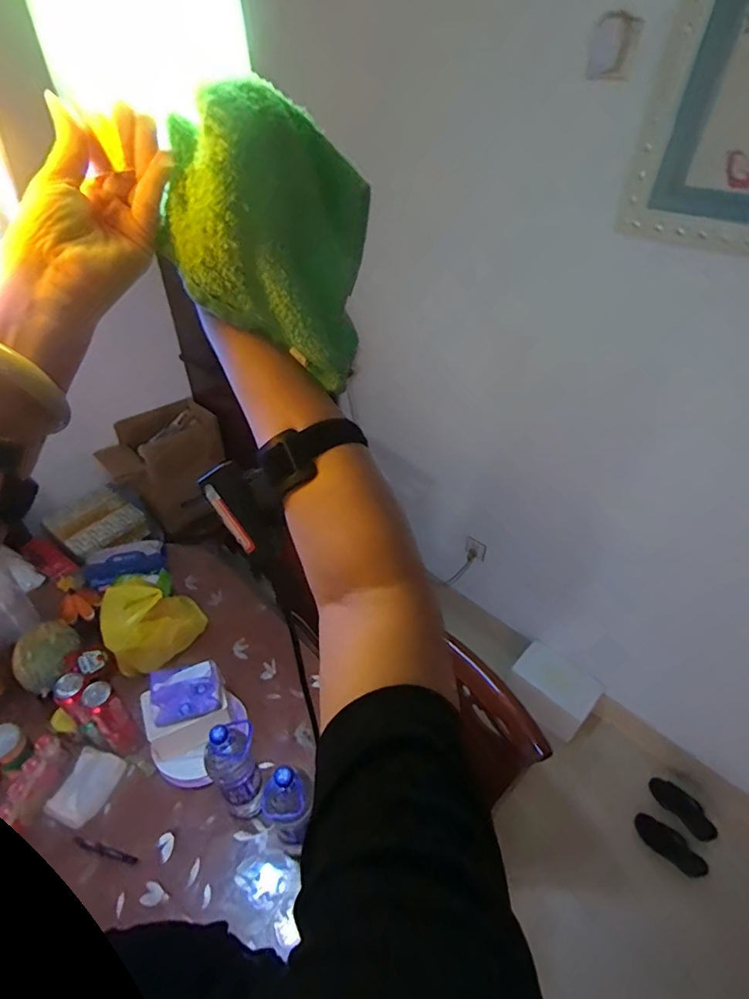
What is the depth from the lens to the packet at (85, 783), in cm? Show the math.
Opposite edges: (110, 752), (61, 824)
Real span across the view ≈ 18.0 cm
Apparent span = √((110 - 61)² + (824 - 752)²) = 87 px
Focal length ≈ 490 px
Depth = focal length × real span / apparent span = 490 × 18.0 / 87 = 101.4 cm
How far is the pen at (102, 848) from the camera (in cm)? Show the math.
Opposite edges: (74, 841), (138, 862)
Real span across the view ≈ 13.3 cm
Apparent span = √((138 - 74)² + (862 - 841)²) = 67 px
Depth = focal length × real span / apparent span = 490 × 13.3 / 67 = 97.3 cm
